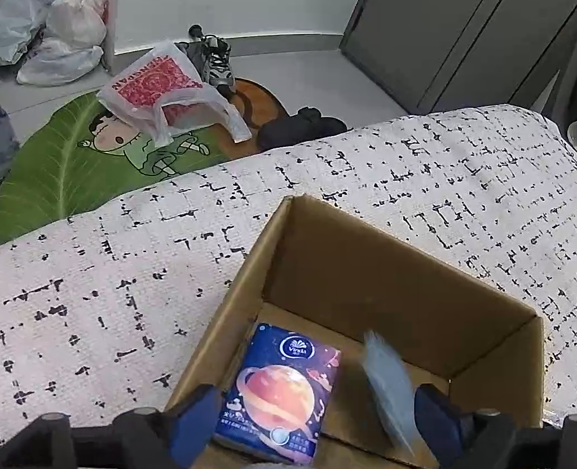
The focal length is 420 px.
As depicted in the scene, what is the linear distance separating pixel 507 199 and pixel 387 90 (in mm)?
1195

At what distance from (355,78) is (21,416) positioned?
4.953 ft

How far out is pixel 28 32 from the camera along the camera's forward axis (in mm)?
942

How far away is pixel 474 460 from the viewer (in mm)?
69

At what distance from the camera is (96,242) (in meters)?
0.25

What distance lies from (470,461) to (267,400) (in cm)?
14.1

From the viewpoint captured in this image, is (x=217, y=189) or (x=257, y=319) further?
(x=217, y=189)

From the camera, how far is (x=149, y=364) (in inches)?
8.62

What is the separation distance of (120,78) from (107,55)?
0.692 feet

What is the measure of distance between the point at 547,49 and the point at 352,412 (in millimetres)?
1194

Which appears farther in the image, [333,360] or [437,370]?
[437,370]

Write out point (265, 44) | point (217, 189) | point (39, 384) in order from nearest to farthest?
point (39, 384) < point (217, 189) < point (265, 44)

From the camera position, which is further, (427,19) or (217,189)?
(427,19)

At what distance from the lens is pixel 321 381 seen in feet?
0.69

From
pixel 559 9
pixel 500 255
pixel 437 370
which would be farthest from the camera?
pixel 559 9

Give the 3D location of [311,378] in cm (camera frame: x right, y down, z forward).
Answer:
(1.2, 7.5, 21.0)

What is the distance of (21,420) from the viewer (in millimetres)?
176

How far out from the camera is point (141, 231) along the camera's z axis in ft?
0.88

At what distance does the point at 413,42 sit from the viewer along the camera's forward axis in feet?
4.33

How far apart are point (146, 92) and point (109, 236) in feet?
2.65

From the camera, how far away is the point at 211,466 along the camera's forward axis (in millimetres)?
189

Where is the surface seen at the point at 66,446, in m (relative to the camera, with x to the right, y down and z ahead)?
(-0.049, 0.043, 0.073)

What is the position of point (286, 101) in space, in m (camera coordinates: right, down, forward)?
(-0.009, -0.411, 1.248)
